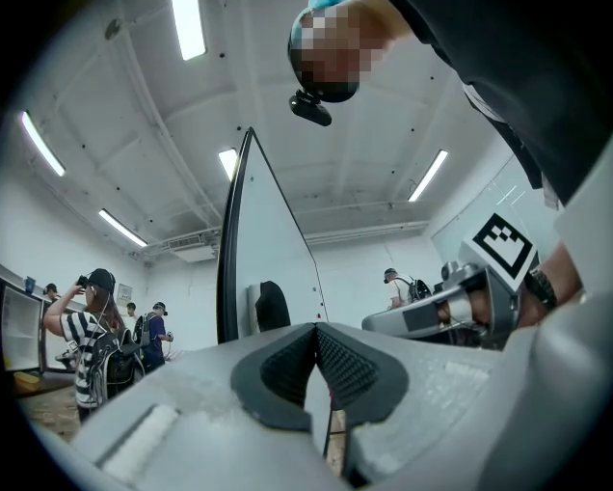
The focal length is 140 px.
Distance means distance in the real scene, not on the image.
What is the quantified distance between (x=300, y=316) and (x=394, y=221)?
3.90m

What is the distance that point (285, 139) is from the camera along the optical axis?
6.165ft

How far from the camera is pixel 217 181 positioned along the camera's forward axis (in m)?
2.19

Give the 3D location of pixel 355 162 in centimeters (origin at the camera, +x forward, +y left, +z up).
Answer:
(237.6, -88.5, 152.3)

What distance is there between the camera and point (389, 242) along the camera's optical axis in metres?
3.34

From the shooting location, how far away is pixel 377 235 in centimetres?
342.0

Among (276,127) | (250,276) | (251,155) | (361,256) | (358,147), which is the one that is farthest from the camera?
(361,256)

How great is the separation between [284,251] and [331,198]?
284.9 cm

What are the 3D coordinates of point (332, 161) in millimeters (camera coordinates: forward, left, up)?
(2316, -442, 1470)

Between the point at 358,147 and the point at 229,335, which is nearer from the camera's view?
the point at 229,335

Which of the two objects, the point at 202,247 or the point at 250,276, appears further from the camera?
the point at 202,247

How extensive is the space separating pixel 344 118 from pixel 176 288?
4.82 meters

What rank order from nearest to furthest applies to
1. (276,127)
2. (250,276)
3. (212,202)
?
(250,276) → (276,127) → (212,202)

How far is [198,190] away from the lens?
82.58 inches

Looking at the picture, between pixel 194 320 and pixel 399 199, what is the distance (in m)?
5.67

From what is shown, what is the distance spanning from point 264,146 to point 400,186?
9.969 feet

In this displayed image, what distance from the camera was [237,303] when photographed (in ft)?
0.49

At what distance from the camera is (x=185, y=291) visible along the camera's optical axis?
2744mm

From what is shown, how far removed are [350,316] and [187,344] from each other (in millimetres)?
3506

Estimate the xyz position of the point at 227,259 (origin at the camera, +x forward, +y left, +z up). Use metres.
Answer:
(0.155, 0.090, -0.017)

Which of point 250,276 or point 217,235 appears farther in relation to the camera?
point 217,235

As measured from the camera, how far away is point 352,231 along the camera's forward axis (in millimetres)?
3024

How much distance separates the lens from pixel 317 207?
319.2cm
